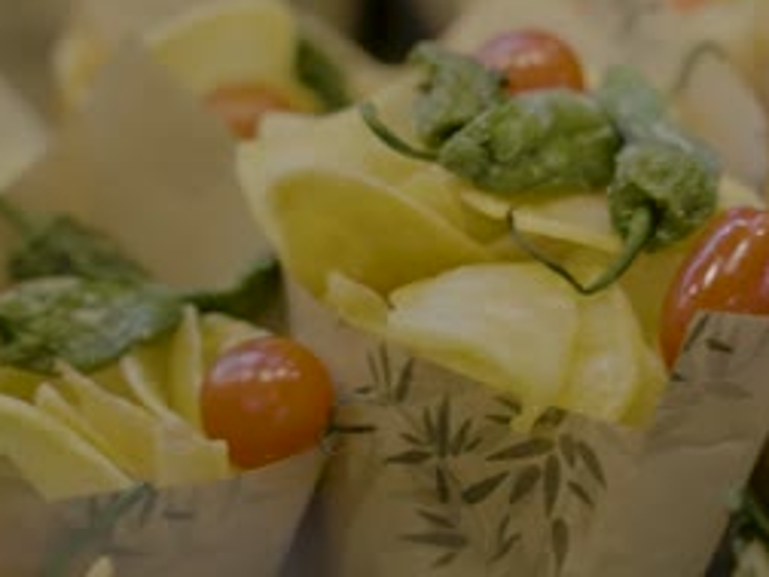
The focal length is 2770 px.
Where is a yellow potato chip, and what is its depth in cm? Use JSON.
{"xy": [358, 230], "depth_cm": 53.2}
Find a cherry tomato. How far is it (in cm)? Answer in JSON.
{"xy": [733, 273], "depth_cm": 49.7}
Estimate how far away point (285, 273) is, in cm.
54.3
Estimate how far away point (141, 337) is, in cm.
54.1
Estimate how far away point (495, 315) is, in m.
0.508
